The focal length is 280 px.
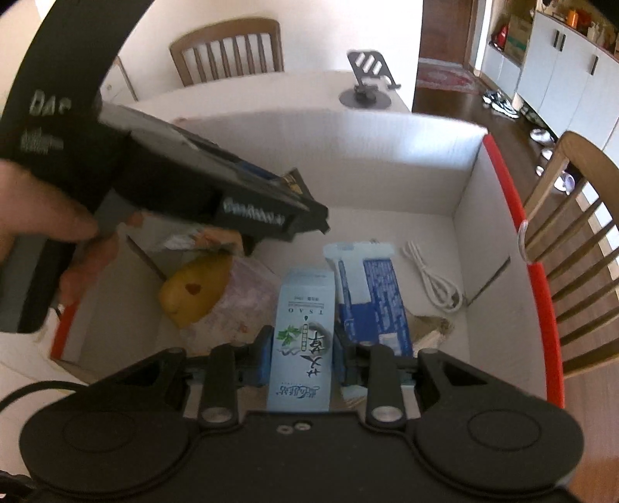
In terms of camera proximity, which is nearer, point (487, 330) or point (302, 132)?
point (487, 330)

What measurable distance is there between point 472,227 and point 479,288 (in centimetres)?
5.4

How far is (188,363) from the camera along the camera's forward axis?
8.3 cm

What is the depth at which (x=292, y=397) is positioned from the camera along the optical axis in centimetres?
11.1

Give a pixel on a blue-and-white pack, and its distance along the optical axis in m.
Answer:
(371, 298), 0.168 m

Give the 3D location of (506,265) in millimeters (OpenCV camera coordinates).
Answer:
(130, 0, 151)

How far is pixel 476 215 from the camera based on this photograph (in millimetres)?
205

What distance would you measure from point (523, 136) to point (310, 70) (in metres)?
1.664

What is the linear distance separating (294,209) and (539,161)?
2.126m

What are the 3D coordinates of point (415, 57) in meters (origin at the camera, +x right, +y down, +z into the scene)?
(0.474, -0.871, 0.915)

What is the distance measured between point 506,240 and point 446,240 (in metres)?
0.100

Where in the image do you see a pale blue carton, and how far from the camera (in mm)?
(304, 344), 122 mm

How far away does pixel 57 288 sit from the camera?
0.092 m

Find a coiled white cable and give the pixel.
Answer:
(437, 286)

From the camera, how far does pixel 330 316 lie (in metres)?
0.129

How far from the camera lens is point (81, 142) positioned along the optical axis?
0.063 metres

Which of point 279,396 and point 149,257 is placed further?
point 149,257

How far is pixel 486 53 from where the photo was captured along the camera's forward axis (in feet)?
5.612

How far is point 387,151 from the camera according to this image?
21.6cm

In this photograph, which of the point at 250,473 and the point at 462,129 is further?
the point at 462,129
